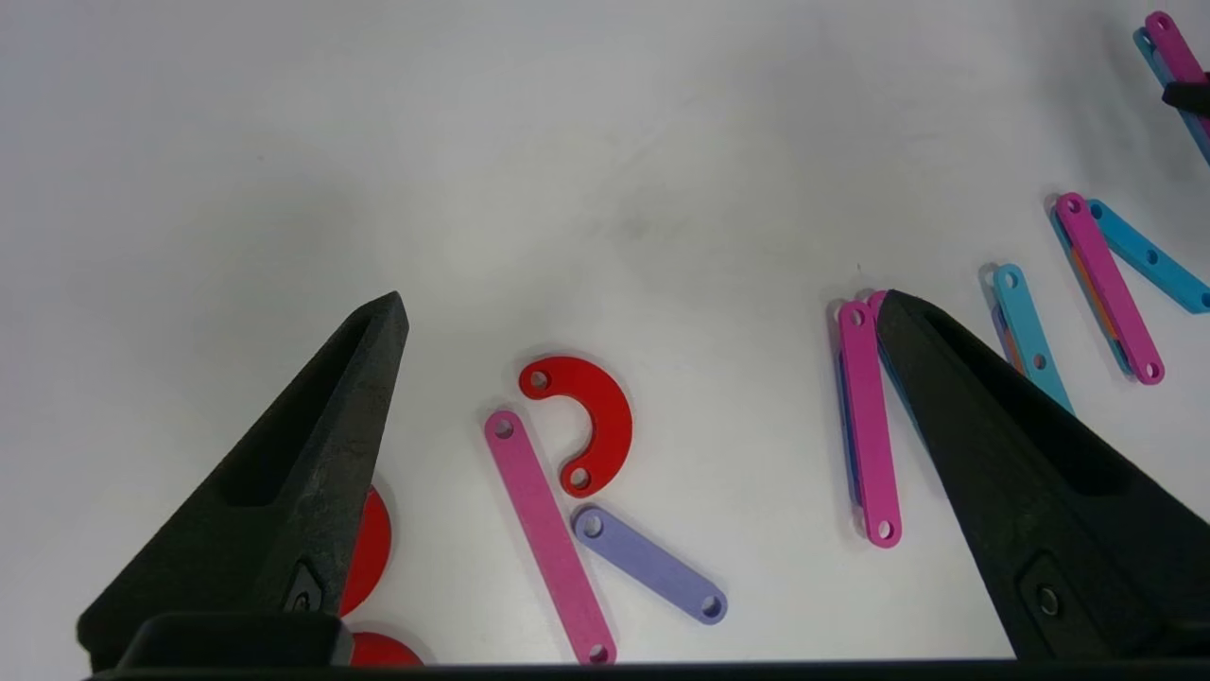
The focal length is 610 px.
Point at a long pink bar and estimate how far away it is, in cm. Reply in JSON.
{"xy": [858, 334], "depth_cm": 32.9}
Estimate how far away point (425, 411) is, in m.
0.28
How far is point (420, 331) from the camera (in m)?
0.29
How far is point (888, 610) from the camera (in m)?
0.32
